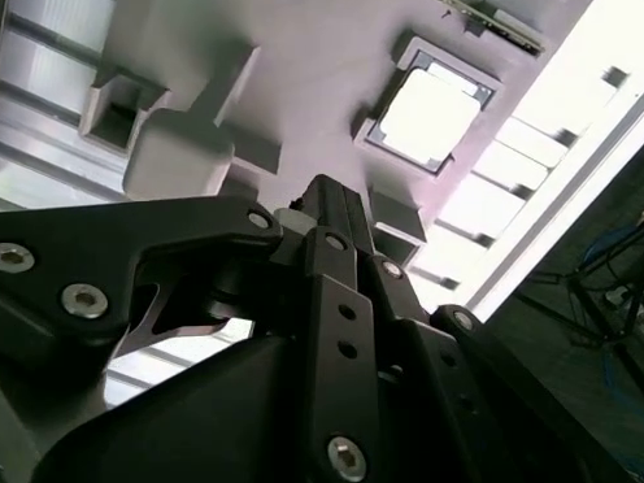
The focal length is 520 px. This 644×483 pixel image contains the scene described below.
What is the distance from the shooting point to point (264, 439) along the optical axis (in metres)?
0.069

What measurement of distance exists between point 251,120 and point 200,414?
0.245 m

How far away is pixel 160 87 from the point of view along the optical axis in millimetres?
280

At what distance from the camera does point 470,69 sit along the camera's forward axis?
0.269 metres

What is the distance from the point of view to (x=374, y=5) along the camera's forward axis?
262mm

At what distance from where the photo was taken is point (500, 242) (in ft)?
1.136

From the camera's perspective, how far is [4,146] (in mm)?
304

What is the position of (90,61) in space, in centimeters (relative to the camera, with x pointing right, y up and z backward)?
(-13.0, 10.1, -27.9)

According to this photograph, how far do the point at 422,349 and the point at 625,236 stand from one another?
129.2 cm

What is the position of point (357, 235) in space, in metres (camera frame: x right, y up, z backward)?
(0.009, 0.002, -0.139)

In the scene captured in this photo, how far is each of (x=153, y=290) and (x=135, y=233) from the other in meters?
0.013

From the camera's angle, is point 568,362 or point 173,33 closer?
point 173,33

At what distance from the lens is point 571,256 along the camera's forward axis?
133.8 centimetres

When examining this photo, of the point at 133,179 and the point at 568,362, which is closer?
the point at 133,179

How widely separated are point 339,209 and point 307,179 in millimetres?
170

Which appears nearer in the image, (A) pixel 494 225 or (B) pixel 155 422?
(B) pixel 155 422

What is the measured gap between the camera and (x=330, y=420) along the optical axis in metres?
0.068
